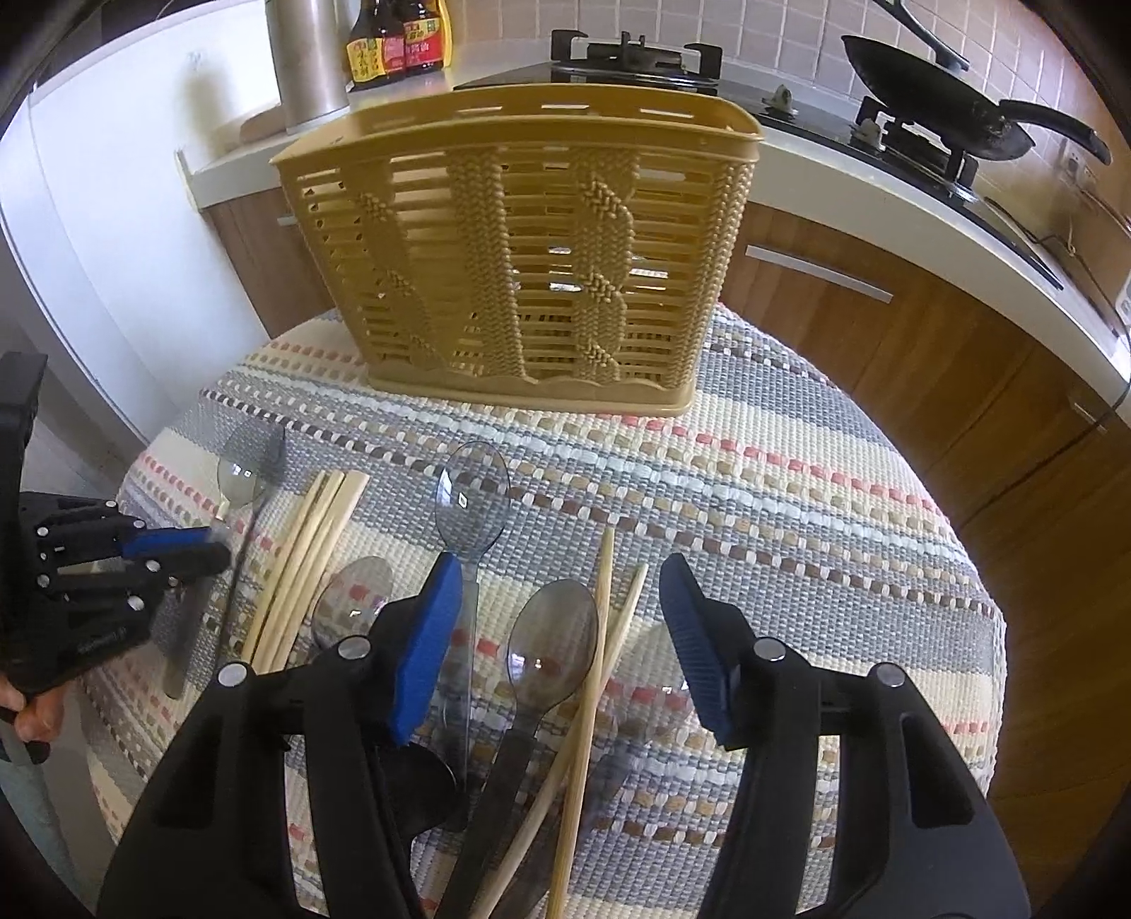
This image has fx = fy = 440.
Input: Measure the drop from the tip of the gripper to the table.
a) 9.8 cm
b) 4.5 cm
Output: b)
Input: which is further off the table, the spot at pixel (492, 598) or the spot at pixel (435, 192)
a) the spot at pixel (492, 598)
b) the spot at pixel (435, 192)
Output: b)
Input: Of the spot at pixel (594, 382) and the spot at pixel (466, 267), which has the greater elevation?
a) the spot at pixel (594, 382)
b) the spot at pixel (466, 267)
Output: b)
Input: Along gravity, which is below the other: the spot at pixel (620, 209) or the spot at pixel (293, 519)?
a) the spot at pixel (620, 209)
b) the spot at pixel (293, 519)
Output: b)
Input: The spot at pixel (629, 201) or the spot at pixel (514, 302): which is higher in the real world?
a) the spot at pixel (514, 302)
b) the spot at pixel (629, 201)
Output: b)
